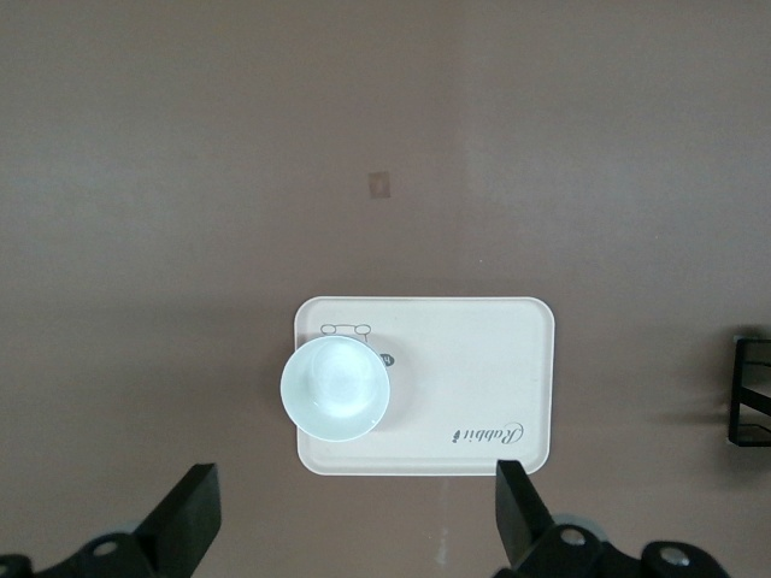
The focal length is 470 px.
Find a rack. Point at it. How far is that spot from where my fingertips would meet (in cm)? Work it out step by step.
Where the fingertips would meet: at (359, 470), depth ~ 16.4 cm
Rack: at (753, 391), depth ~ 53.2 cm
Ahead = object depth - fingertip depth = 53.2 - 16.4 = 36.8 cm
Right of the fingertips ~ 42.9 cm
Down from the fingertips ~ 5.0 cm
Distance = sqrt(ahead**2 + right**2 + down**2) = sqrt(36.8**2 + 42.9**2 + 5.0**2) = 56.7 cm
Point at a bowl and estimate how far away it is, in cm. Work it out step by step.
Position in the image: (335, 388)
Edge pixels: (281, 389), (389, 389)
Apparent size = 389 - 281 = 108 px
True size ~ 11.9 cm
Distance from the camera = focal length * true size / apparent size = 470 * 11.9 / 108 = 51.8 cm
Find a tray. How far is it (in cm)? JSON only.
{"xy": [469, 361], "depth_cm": 56.0}
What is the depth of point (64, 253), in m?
0.553
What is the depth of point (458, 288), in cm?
55.2
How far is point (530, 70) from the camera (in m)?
0.525
